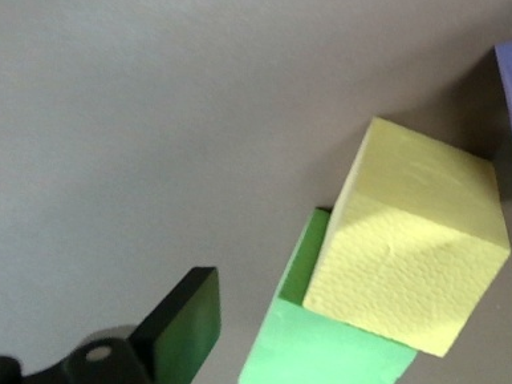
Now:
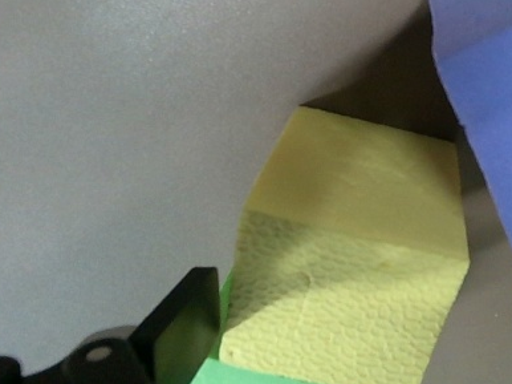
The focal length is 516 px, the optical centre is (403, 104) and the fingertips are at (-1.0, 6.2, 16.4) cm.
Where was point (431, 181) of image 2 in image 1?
[479, 189]
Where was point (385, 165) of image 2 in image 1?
[445, 172]
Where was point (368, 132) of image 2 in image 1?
[430, 145]
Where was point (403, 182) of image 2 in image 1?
[459, 187]
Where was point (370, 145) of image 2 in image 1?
[433, 156]
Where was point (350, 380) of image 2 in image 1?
[400, 333]
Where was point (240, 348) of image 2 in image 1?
[322, 298]
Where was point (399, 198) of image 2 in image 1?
[459, 199]
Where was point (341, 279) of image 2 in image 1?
[414, 252]
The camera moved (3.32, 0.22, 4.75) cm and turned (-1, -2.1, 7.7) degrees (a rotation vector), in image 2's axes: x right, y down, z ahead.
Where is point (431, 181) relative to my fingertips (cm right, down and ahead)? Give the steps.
In image 1: (479, 189)
Lens distortion: small
Corrected for the turn = (479, 189) rotated by (1, 2.1, -7.7) degrees = (508, 168)
Parallax in x = 508 − 431 = 77 px
Pixels from centre = 508 − 403 = 105 px
Depth = (focal length × move right − pixels from centre × move ahead) ÷ parallax = (516 × 3.32 − 105 × 4.75) ÷ 77 = (1713.12 − 498.75) ÷ 77 = 1214.37 ÷ 77 = 15.8 cm
Right of the camera = (x − centre x) × depth ÷ focal length = (431 − 403) × 15.8 ÷ 516 = 0.9 cm
Down from the camera = (y − centre y) × depth ÷ focal length = (181 − 104) × 15.8 ÷ 516 = 2.4 cm
From the fingertips = (right, down, depth) − fingertips = (0.9, 2.4, 15.8) − (-1.0, 6.2, 16.4) = (1.9, -3.8, -0.6) cm
Between the fingers? no
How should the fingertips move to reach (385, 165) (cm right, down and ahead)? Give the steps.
In image 1: (445, 172)
Lens distortion: small
Corrected for the turn = (445, 172) rotated by (1, 2.1, -7.7) degrees = (472, 156)
Parallax in x = 472 − 385 = 87 px
Pixels from centre = 472 − 403 = 69 px
Depth = (focal length × move right − pixels from centre × move ahead) ÷ parallax = (516 × 3.32 − 69 × 4.75) ÷ 87 = (1713.12 − 327.75) ÷ 87 = 1385.37 ÷ 87 = 15.9 cm
Right of the camera = (x − centre x) × depth ÷ focal length = (385 − 403) × 15.9 ÷ 516 = -0.6 cm
Down from the camera = (y − centre y) × depth ÷ focal length = (165 − 104) × 15.9 ÷ 516 = 1.9 cm
From the fingertips = (right, down, depth) − fingertips = (-0.6, 1.9, 15.9) − (-1.0, 6.2, 16.4) = (0.4, -4.3, -0.5) cm
Between the fingers? no
